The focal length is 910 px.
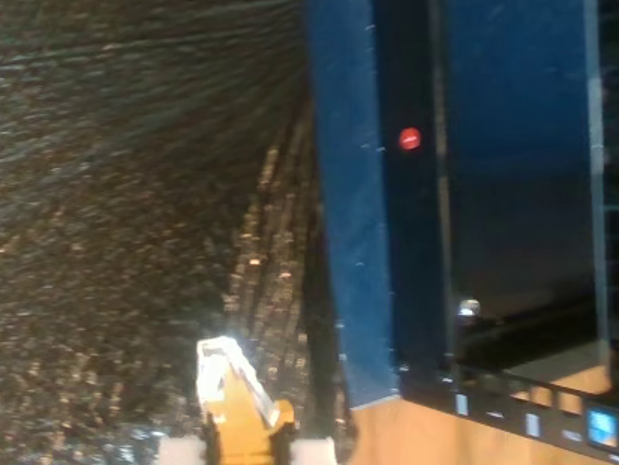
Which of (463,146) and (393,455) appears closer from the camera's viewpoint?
(463,146)

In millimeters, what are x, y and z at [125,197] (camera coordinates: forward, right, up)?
(360, -73, 14)

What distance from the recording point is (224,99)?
0.390m

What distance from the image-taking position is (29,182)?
336mm

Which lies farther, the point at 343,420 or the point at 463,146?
the point at 463,146

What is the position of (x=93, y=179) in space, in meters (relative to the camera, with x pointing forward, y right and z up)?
(0.352, -0.084, 0.021)

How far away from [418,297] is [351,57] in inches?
5.17

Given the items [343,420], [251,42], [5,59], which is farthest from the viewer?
[343,420]

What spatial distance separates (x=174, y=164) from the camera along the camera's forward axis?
1.230 ft

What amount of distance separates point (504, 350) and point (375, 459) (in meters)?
0.982

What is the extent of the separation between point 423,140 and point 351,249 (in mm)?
68

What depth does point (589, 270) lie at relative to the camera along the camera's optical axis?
24.47 inches

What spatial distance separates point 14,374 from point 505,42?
360 millimetres

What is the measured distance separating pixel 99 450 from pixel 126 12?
0.565ft

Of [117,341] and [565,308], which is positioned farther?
[565,308]

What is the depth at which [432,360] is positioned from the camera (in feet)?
1.614

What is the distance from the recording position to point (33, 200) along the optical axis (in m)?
0.338

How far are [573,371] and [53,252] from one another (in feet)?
1.015

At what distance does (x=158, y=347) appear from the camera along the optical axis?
367 mm

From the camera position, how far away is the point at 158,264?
0.368 m

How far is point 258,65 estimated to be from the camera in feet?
1.319

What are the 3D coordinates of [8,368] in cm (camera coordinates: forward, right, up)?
(33.2, -11.1, -5.0)

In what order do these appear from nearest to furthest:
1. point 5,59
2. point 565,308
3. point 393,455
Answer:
point 5,59, point 565,308, point 393,455
